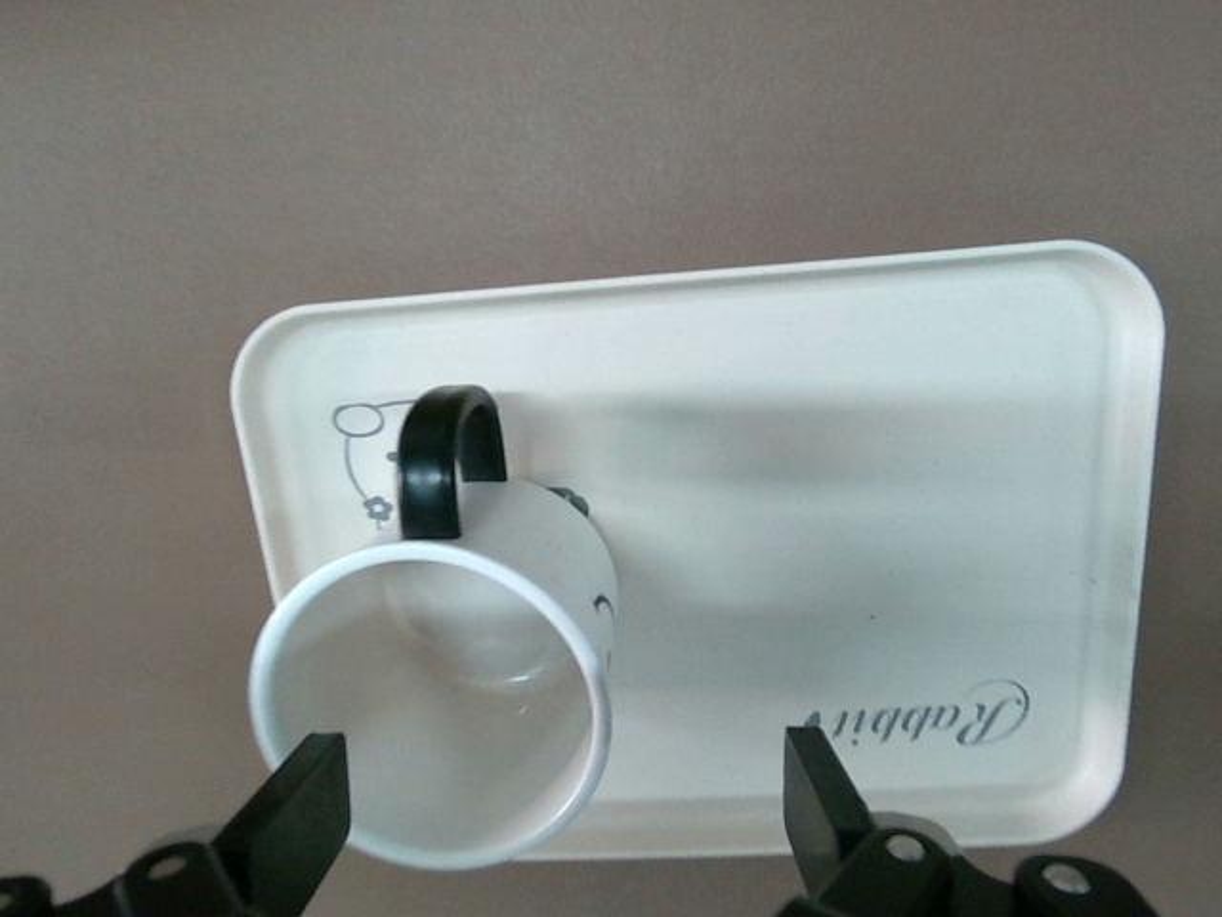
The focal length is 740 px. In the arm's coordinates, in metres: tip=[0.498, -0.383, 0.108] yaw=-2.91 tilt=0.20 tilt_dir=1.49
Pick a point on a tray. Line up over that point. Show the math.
Tray: at (863, 472)
Going straight down, the gripper lands at: (584, 674)
Gap right in the picture ≈ 0.091 m
Gap up in the picture ≈ 0.030 m
Picture right, in the arm's axes = (cos(yaw), sin(yaw)) = (cos(-2.91), sin(-2.91)) = (-0.973, -0.230)
Picture up, in the arm's axes = (-sin(yaw), cos(yaw)) = (0.230, -0.973)
Move = gap right × picture right + gap up × picture up = 0.091 × (-0.973, -0.230) + 0.030 × (0.230, -0.973) = (-0.082, -0.050) m
Goal = tip + move = (0.498, -0.383) + (-0.082, -0.050) = (0.416, -0.433) m
Distance to move = √((-0.082)² + (-0.050)²) = 0.096 m
Lined up already (within 0.02 m)? 0.096 ≥ 0.02, so no
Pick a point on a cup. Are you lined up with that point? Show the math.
Cup: at (451, 644)
Going straight down, the gripper lands at: (584, 674)
Gap right in the picture ≈ -0.058 m
Gap up in the picture ≈ -0.034 m (measured parallel to the ground, though from here the point appears above the landing spot)
Picture right, in the arm's axes = (cos(yaw), sin(yaw)) = (cos(-2.91), sin(-2.91)) = (-0.973, -0.230)
Picture up, in the arm's axes = (-sin(yaw), cos(yaw)) = (0.230, -0.973)
Move = gap right × picture right + gap up × picture up = -0.058 × (-0.973, -0.230) + (-0.034) × (0.230, -0.973) = (0.049, 0.046) m
Goal = tip + move = (0.498, -0.383) + (0.049, 0.046) = (0.547, -0.337) m
Distance to move = √(0.049² + 0.046²) = 0.067 m
Lined up (within 0.02 m)? 0.067 ≥ 0.02, so no
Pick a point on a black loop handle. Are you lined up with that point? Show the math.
Black loop handle: at (451, 428)
Going straight down, the gripper lands at: (584, 674)
Gap right in the picture ≈ -0.036 m
Gap up in the picture ≈ 0.061 m
Picture right, in the arm's axes = (cos(yaw), sin(yaw)) = (cos(-2.91), sin(-2.91)) = (-0.973, -0.230)
Picture up, in the arm's axes = (-sin(yaw), cos(yaw)) = (0.230, -0.973)
Move = gap right × picture right + gap up × picture up = -0.036 × (-0.973, -0.230) + 0.061 × (0.230, -0.973) = (0.049, -0.051) m
Goal = tip + move = (0.498, -0.383) + (0.049, -0.051) = (0.547, -0.434) m
Distance to move = √(0.049² + (-0.051)²) = 0.071 m
Lined up (within 0.02 m)? 0.071 ≥ 0.02, so no
